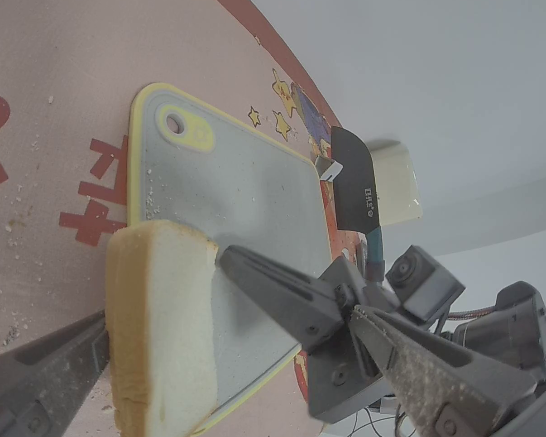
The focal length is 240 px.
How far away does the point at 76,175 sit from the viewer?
0.244 ft

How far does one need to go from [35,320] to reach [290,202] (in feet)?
0.69

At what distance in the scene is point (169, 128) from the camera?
117 millimetres

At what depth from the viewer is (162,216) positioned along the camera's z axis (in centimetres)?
10.7

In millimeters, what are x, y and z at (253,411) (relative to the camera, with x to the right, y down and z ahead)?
(-9, 137, 142)

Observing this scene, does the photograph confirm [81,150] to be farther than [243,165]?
No

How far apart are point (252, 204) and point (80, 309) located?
12.9 centimetres

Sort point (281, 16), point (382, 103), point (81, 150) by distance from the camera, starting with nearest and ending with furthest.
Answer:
point (81, 150)
point (281, 16)
point (382, 103)

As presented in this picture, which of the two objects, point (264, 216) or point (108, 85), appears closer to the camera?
point (108, 85)

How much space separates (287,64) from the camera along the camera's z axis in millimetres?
341

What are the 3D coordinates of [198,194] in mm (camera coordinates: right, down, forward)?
(-42, -13, 130)

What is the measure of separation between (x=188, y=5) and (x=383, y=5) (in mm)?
346

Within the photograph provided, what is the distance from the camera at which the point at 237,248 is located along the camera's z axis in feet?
0.45

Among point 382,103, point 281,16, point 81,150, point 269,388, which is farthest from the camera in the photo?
point 382,103

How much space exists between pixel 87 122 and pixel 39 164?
0.097ft

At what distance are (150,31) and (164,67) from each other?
31mm

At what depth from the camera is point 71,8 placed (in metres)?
0.07

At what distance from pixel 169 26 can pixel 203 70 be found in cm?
4.4

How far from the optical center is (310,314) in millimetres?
115

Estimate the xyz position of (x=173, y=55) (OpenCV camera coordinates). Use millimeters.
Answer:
(-65, -111, 130)

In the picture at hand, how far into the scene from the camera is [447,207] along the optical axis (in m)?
1.21

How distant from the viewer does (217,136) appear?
0.15 metres

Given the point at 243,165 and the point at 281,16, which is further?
the point at 281,16
